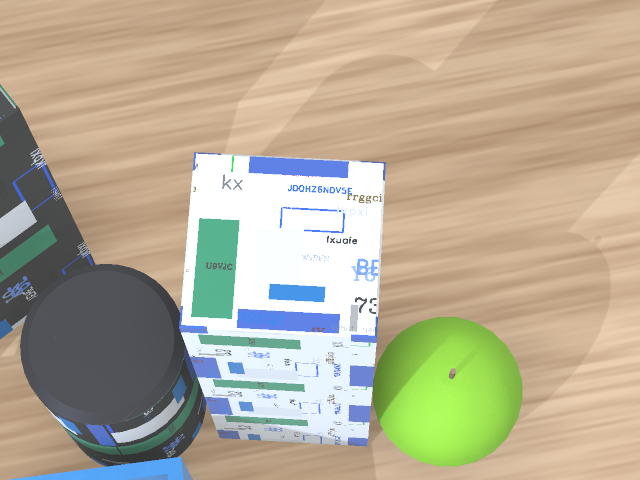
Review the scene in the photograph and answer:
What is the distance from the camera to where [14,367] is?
0.792 m

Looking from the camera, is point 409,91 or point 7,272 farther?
point 409,91

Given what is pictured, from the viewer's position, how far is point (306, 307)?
0.583 meters

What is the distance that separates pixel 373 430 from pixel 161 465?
12.1 cm

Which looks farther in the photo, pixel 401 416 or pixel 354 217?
pixel 401 416

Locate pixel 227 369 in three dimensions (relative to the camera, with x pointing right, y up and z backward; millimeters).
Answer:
(-35, -49, -641)

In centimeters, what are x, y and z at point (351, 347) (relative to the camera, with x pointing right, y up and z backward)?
(1.1, -3.8, -59.5)

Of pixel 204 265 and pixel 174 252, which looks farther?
pixel 174 252

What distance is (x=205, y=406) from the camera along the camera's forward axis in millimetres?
777

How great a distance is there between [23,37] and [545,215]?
27.3 centimetres

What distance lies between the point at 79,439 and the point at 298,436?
10.4 cm

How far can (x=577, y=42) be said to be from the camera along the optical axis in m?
0.838

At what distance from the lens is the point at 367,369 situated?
2.056 ft

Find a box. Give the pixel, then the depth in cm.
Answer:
(284, 294), 58.5 cm

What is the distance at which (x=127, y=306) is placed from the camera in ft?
2.211

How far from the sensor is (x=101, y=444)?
0.707 meters

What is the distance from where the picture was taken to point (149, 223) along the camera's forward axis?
2.666ft

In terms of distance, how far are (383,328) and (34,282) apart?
16.4 cm
